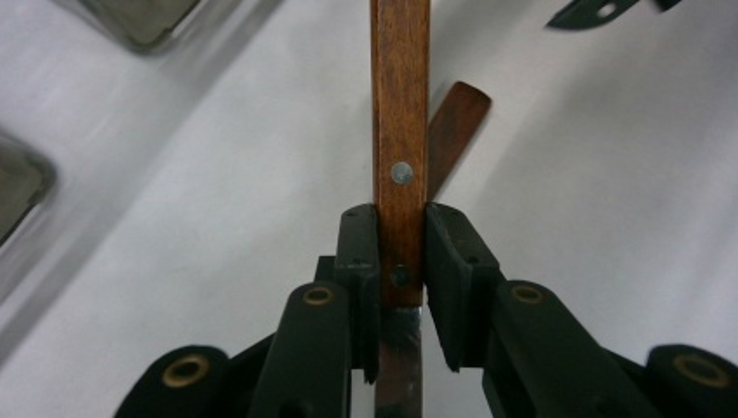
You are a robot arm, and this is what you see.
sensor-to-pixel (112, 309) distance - 4.9 inches
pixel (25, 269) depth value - 4.9 inches
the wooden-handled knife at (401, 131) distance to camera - 3.4 inches
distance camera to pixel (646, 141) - 5.8 inches
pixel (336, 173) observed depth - 5.4 inches
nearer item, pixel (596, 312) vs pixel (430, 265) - Pixel (430, 265)
